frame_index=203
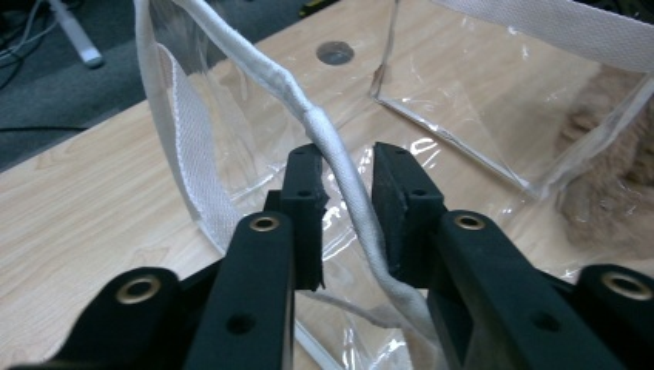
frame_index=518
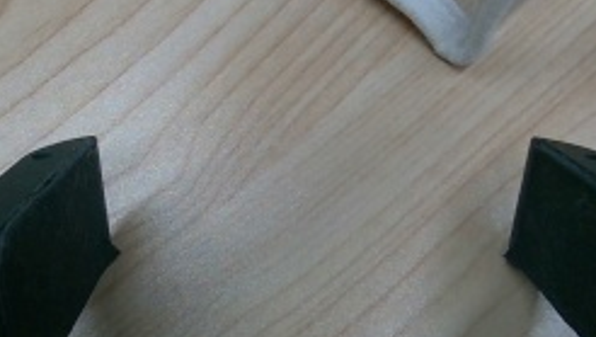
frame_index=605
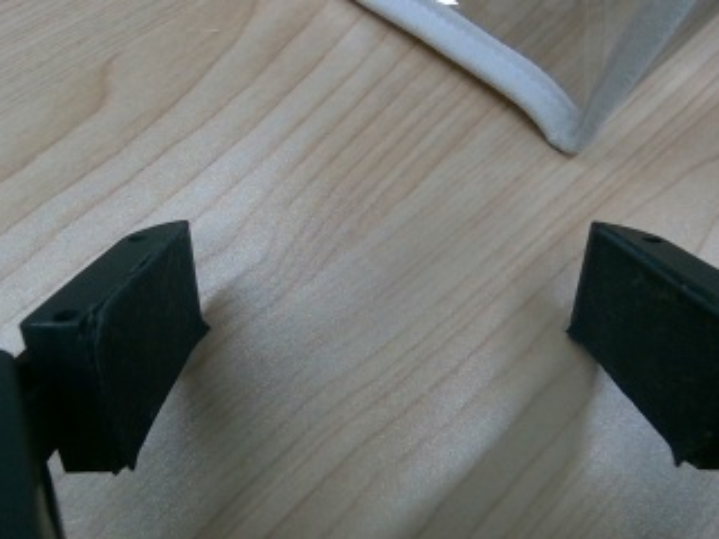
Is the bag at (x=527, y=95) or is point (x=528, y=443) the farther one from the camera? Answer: the bag at (x=527, y=95)
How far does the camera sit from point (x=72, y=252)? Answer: 10.6 centimeters
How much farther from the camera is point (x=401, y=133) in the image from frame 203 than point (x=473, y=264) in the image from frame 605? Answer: 25.7 centimeters
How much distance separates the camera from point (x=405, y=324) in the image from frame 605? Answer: 10.2 centimeters
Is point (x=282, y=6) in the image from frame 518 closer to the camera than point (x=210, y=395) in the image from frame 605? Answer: no
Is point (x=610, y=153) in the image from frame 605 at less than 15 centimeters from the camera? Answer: yes
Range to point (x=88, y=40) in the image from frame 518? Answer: 11.9 centimeters
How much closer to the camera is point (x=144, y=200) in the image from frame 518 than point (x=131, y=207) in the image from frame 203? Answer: 20.6 centimeters
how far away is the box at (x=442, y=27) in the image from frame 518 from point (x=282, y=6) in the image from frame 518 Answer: 3.8 centimeters
